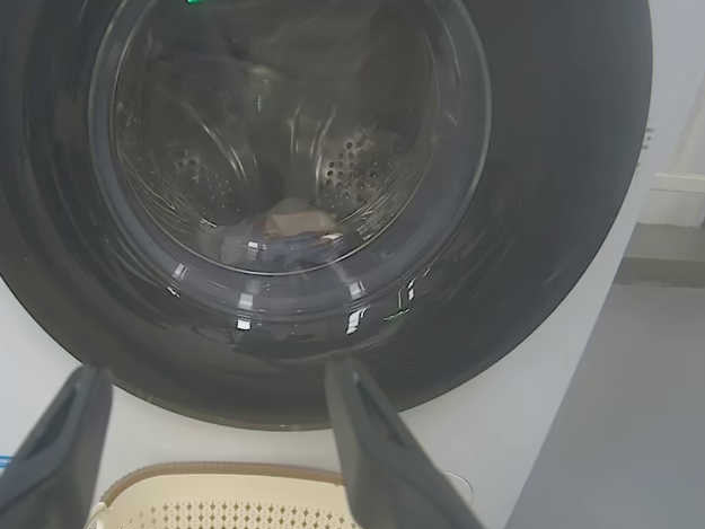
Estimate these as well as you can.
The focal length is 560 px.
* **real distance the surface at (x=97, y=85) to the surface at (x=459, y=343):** 340 millimetres
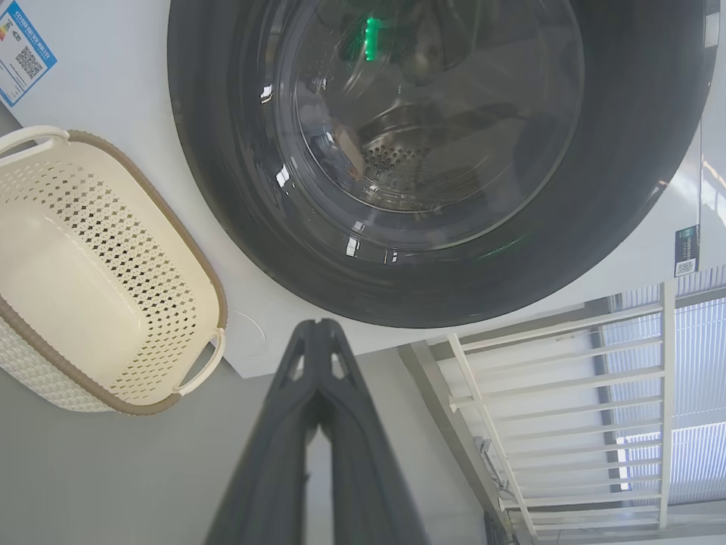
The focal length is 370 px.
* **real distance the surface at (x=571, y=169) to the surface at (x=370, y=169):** 204 millimetres
